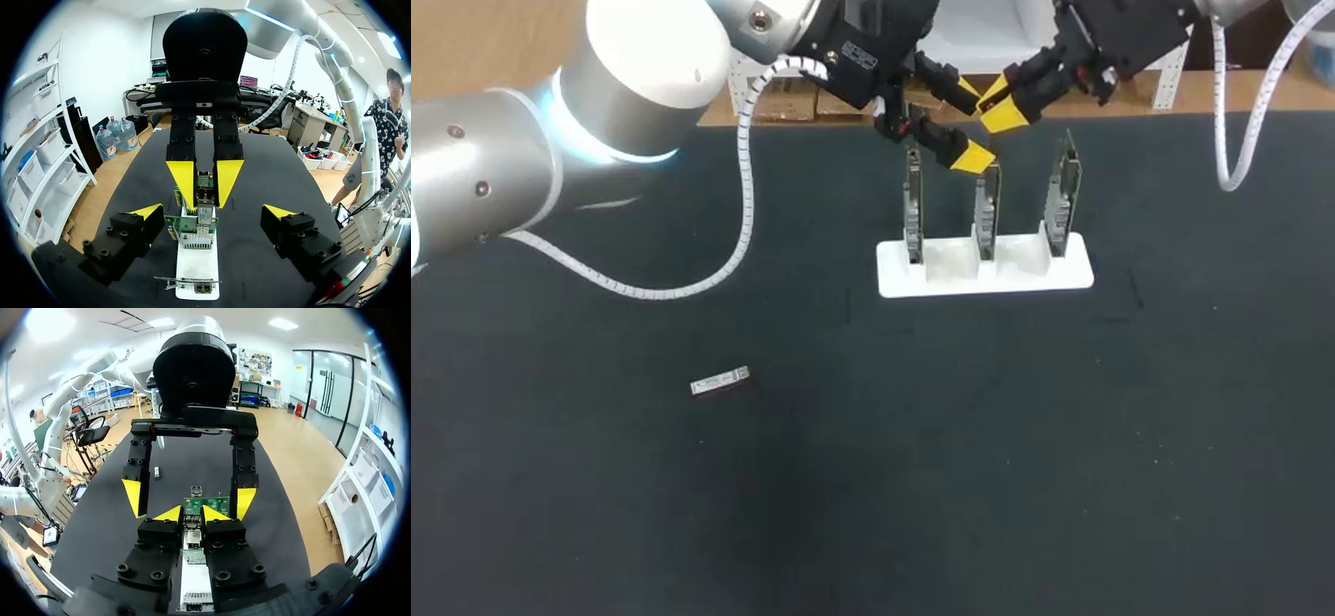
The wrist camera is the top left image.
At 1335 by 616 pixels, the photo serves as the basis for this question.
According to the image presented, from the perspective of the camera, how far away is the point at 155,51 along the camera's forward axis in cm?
227.3

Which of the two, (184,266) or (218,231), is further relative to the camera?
(218,231)

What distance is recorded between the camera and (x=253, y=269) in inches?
7.57

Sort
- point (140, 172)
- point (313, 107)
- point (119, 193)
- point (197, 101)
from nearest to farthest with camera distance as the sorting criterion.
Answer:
1. point (197, 101)
2. point (119, 193)
3. point (140, 172)
4. point (313, 107)

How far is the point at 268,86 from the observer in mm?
2434

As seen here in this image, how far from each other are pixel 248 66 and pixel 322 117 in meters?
1.767

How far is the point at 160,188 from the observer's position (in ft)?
1.164

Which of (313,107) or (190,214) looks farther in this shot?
(313,107)

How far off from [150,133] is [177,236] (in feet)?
7.861

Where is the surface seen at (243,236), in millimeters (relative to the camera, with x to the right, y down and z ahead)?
(71, 178, 259)

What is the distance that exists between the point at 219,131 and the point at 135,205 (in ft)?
1.012

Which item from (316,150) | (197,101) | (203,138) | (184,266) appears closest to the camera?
(197,101)

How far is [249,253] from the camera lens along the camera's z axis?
0.739 feet

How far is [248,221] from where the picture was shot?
11.40 inches

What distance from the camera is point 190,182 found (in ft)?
0.377

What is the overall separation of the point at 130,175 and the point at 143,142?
73.87 inches

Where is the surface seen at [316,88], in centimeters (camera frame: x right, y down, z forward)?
(240.1, -158.3, 210.7)

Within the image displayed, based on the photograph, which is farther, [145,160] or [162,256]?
[145,160]

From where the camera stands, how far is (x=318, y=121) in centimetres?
144.8

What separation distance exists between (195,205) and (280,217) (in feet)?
0.241

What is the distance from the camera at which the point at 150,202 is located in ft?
1.029

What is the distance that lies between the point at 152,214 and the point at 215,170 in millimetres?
66

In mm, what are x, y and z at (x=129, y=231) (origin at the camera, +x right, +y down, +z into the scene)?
(-45, 41, 56)
